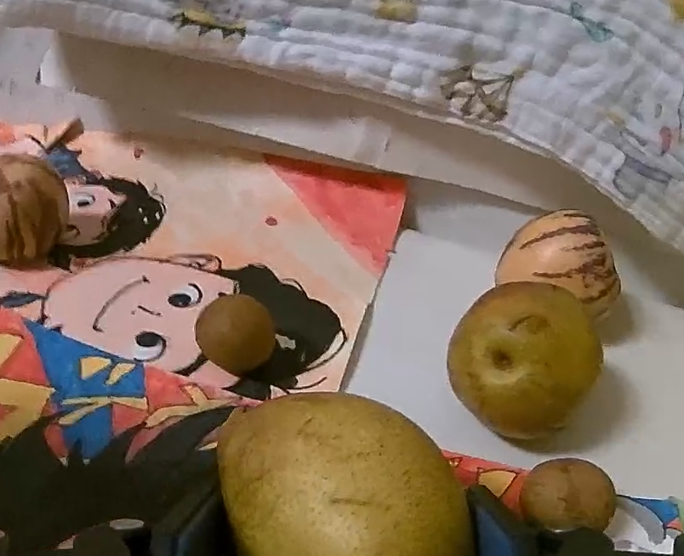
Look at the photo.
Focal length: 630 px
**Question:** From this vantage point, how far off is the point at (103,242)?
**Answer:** Approximately 28.4 centimetres.

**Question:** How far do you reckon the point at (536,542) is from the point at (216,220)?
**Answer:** Approximately 24.5 centimetres.

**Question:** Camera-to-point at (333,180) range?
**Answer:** Approximately 32.9 centimetres.

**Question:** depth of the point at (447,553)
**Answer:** Approximately 10.9 centimetres.

